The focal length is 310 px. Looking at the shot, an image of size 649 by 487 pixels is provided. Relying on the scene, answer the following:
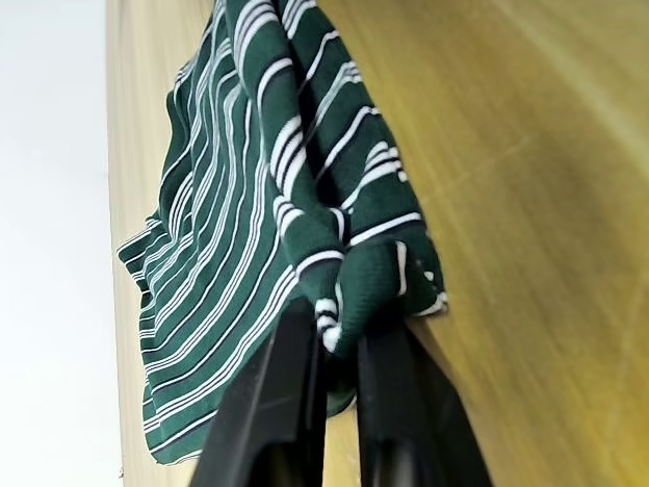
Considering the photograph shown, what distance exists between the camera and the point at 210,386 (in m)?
0.172

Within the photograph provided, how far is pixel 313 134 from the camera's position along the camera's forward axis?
0.352 feet

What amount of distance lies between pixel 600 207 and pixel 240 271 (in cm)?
14.1

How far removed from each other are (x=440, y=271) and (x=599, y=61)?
0.177 feet

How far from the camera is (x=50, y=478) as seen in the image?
574 mm

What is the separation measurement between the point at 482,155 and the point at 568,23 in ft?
0.103

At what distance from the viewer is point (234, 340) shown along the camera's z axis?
16.1 centimetres

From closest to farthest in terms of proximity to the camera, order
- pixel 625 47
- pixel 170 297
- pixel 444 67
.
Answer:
pixel 625 47 < pixel 444 67 < pixel 170 297

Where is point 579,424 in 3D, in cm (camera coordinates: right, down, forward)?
(5.3, 3.8, 6.2)

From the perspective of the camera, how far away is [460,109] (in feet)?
0.291

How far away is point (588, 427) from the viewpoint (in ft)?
0.199

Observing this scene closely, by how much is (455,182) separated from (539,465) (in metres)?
0.071

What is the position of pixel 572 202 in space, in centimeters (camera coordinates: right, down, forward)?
(5.3, -0.9, 6.7)

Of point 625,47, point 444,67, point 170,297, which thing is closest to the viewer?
point 625,47

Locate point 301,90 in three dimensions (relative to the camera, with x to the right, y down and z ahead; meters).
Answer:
(-0.008, -0.053, 0.114)

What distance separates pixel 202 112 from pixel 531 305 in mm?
217

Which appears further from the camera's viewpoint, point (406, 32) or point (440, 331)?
point (406, 32)

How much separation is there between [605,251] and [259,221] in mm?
122

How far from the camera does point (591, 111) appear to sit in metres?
0.067

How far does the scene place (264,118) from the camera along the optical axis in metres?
0.115

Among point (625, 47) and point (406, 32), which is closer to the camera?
point (625, 47)

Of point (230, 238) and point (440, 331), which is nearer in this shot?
point (440, 331)

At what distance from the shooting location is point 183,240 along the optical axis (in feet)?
0.750
